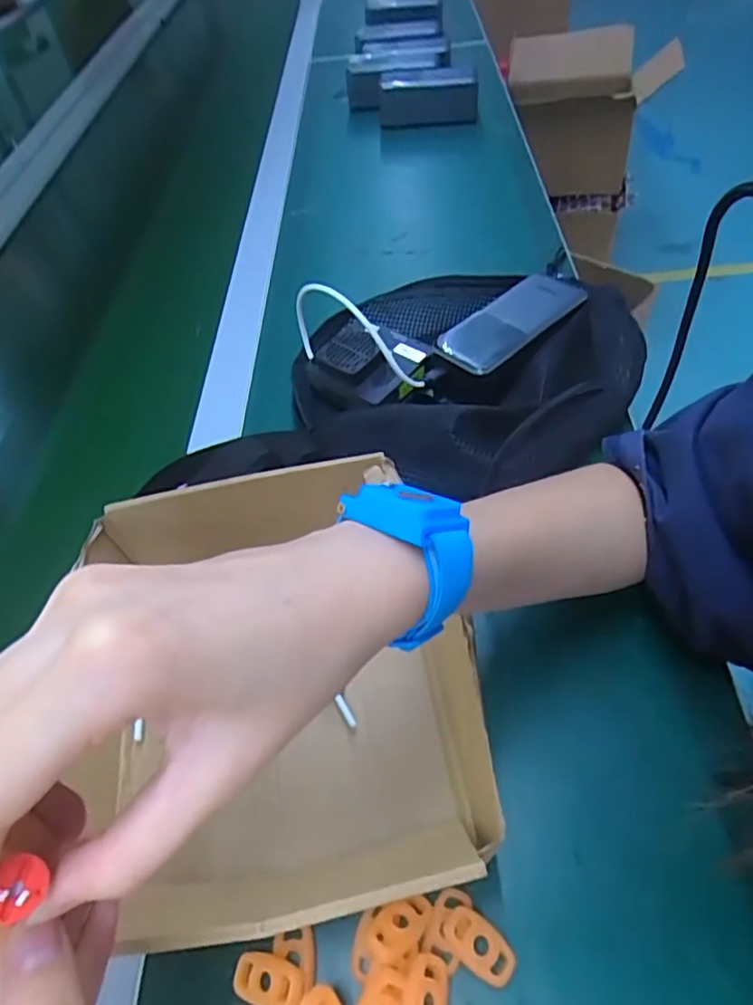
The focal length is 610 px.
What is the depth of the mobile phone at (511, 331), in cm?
46.6
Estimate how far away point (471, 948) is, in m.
0.260
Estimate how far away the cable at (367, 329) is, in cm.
44.2
